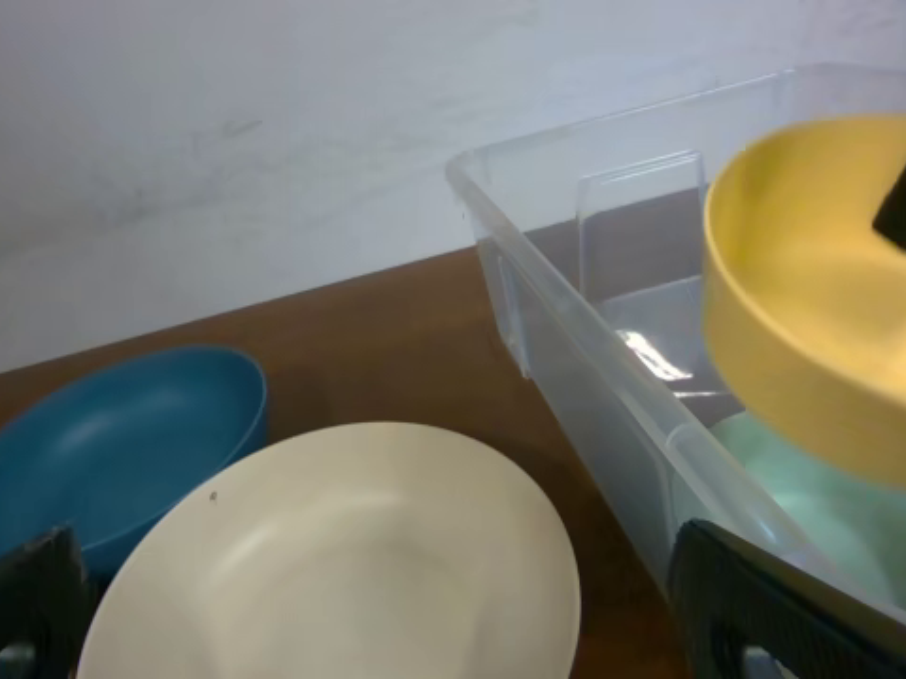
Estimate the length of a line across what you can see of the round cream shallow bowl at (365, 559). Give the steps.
Physical span ~ 19.5 cm
Edge pixels: (134, 550), (570, 550)
Apparent span = 570 - 134 = 436 px
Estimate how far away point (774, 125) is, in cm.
43.0
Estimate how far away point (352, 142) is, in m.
0.56
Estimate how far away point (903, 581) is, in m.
0.24
